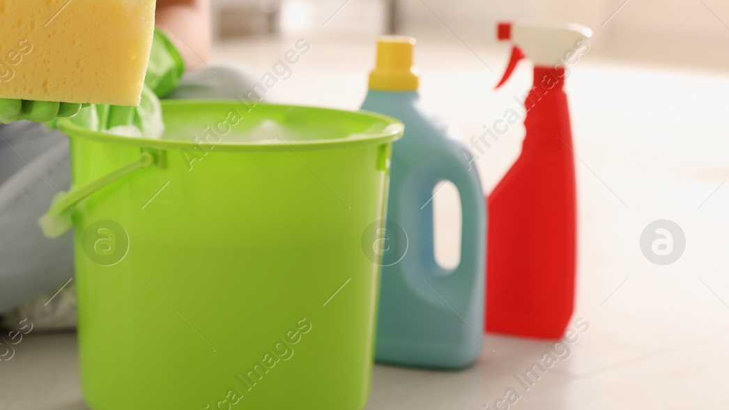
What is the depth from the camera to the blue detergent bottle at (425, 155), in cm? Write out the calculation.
Edges: (411, 37), (430, 367)
Physical span across the line of sight ≈ 28.1 cm
Span in the image = √((430 - 411)² + (367 - 37)²) = 331 px
Focal length ≈ 2460 px
Distance = focal length · physical span / span in the image = 2460 · 28.1 / 331 = 208.8 cm
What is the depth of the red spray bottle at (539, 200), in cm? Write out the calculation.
Edges: (545, 23), (527, 337)
Physical span across the line of sight ≈ 27.6 cm
Span in the image = √((545 - 527)² + (337 - 23)²) = 315 px
Distance = focal length · physical span / span in the image = 2460 · 27.6 / 315 = 215.5 cm
